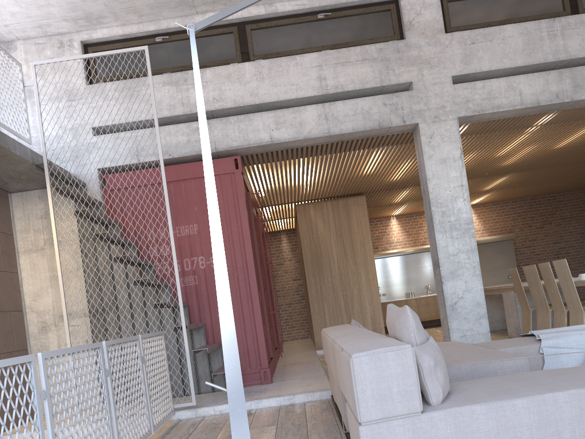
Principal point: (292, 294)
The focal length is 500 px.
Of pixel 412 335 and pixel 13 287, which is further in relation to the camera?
pixel 13 287

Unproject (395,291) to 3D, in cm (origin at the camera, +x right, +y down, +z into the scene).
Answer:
(288, -11, 1405)

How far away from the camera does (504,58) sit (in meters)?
6.66

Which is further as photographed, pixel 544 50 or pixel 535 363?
pixel 544 50

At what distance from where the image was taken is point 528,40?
666 centimetres

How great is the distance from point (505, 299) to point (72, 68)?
25.0ft

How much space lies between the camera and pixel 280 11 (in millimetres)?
6701

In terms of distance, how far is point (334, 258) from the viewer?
415 inches

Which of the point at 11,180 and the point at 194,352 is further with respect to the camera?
the point at 11,180

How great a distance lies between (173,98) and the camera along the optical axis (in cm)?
669

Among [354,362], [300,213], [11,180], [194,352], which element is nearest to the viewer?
[354,362]

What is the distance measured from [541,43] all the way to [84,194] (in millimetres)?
6236

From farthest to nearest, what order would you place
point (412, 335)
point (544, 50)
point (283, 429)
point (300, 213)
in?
point (300, 213) → point (544, 50) → point (283, 429) → point (412, 335)

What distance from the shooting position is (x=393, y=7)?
22.2ft

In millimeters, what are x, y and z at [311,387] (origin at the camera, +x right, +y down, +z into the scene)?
(224, 1084, 5853)

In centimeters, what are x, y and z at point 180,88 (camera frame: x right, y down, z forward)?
(-150, -275, 669)

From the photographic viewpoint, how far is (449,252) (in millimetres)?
6603

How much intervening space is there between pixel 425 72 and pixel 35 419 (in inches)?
245

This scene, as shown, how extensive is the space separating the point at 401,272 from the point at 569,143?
19.2 feet

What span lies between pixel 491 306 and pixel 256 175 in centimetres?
556

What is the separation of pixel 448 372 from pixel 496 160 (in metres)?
6.95

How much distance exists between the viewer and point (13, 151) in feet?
17.4

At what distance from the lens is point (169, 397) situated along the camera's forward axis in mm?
5484
